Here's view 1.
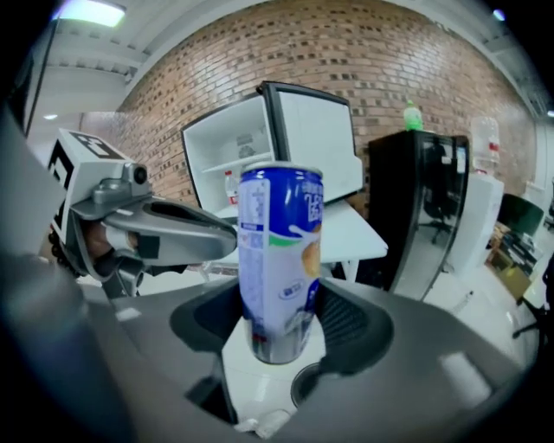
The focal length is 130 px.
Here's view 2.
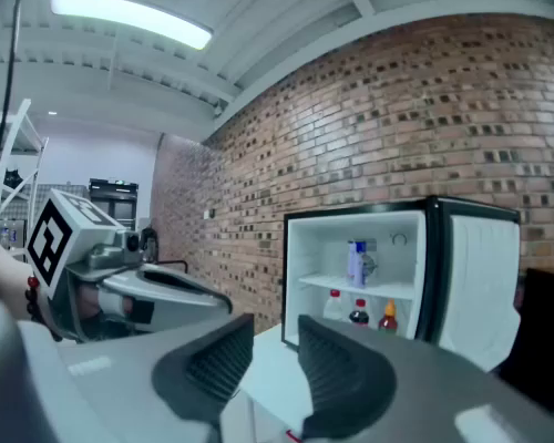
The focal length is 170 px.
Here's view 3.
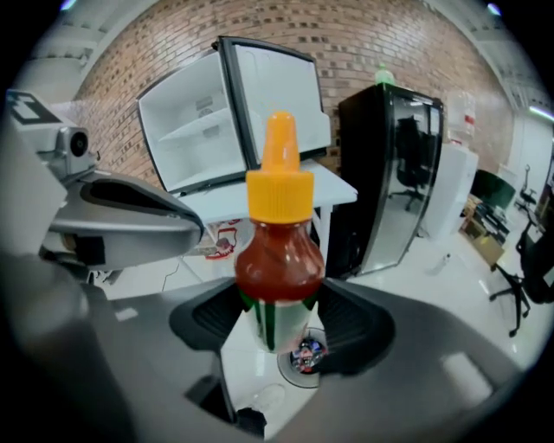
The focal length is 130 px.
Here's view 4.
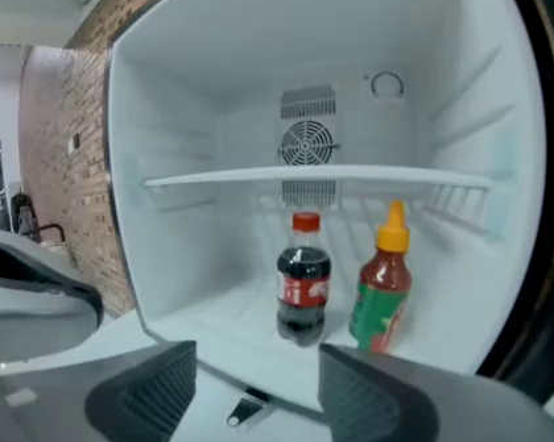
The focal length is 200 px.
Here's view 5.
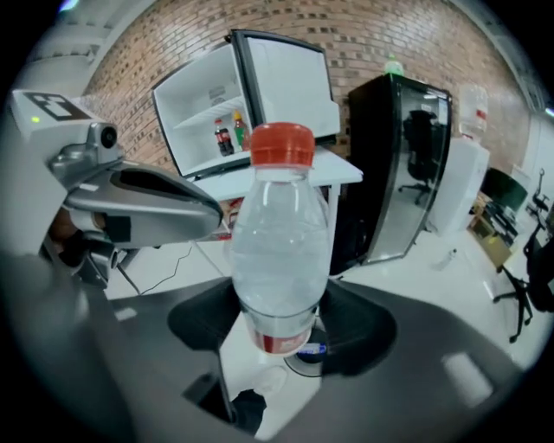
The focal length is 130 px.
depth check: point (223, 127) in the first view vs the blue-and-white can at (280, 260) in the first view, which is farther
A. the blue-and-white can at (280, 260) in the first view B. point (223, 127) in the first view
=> B
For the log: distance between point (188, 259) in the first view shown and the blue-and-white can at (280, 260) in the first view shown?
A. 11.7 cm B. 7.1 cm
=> B
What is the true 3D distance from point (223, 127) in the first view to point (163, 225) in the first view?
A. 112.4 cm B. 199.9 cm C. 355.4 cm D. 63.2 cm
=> D
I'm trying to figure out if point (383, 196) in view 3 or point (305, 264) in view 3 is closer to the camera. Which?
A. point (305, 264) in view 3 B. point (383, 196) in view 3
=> A
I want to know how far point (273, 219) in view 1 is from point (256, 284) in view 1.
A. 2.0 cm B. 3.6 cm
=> B
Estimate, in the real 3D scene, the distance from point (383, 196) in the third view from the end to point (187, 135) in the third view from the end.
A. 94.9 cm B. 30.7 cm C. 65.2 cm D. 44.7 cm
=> A
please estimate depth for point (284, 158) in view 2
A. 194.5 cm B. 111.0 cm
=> B
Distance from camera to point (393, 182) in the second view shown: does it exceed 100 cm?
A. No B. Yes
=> A
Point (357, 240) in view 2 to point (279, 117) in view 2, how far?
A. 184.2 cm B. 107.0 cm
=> B
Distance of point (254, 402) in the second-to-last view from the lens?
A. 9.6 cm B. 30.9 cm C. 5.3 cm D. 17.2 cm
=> D
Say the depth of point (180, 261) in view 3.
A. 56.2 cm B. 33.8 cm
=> A
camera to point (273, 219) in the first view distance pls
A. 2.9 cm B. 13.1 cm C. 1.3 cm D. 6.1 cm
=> D
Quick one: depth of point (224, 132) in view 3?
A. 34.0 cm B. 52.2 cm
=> B
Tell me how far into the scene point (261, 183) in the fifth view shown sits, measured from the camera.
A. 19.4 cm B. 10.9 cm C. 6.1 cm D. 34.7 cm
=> C
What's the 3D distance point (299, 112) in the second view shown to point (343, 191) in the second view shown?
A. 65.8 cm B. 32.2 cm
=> A
